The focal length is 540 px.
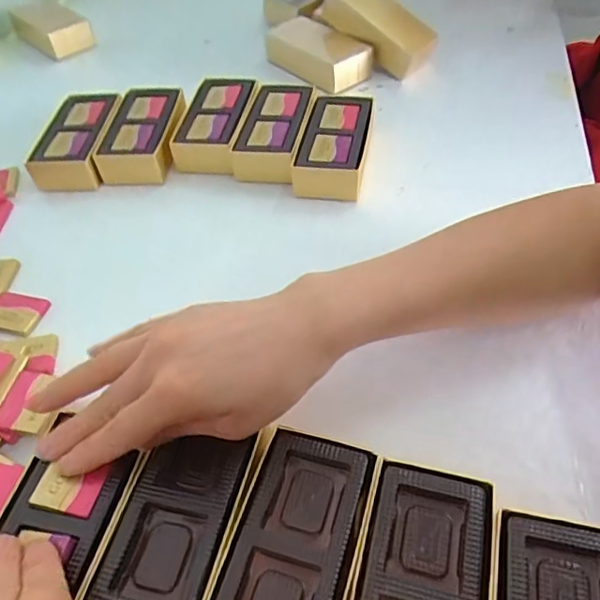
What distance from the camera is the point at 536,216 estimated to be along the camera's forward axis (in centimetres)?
33.1

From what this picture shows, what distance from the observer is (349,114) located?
0.486m

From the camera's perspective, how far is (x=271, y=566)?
0.250 m

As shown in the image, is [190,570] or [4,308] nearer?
[190,570]

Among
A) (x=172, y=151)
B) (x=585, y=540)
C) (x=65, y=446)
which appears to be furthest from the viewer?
(x=172, y=151)

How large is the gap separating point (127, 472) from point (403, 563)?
143 millimetres

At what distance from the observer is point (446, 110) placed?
604mm

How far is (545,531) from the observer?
0.251 m

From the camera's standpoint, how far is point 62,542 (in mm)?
259

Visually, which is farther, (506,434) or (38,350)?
(38,350)

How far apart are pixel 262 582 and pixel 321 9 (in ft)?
1.878

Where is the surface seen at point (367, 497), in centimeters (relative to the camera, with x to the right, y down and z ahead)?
(3.3, 9.7, 26.8)

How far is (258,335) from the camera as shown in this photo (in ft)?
0.858

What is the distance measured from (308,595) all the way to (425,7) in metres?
0.683

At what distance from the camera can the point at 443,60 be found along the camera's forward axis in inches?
24.46

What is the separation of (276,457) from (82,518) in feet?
0.325

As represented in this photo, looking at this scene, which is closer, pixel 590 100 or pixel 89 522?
pixel 89 522

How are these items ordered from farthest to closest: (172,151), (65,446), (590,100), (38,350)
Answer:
(590,100) → (172,151) → (38,350) → (65,446)

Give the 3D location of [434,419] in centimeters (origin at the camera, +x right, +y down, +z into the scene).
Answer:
(8.0, 7.1, 32.1)

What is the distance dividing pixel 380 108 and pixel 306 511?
16.66 inches

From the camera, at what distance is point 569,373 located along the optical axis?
1.104 feet

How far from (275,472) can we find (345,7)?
0.484 metres

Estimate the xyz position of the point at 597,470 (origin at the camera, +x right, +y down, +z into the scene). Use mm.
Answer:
(163, 93, 296)
